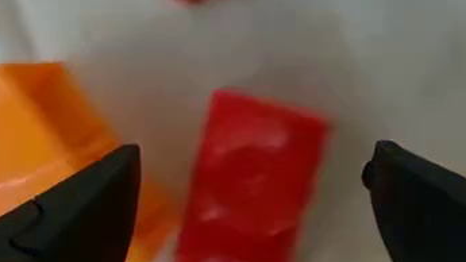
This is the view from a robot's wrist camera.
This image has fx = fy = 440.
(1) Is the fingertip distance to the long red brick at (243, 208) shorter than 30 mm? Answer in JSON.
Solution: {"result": true}
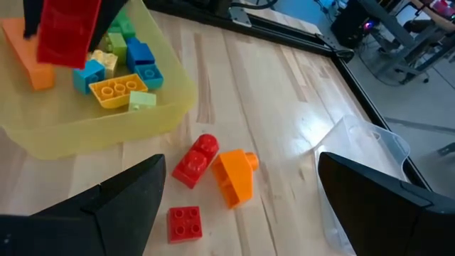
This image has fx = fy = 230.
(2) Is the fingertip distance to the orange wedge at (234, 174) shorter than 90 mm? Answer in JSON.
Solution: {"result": false}
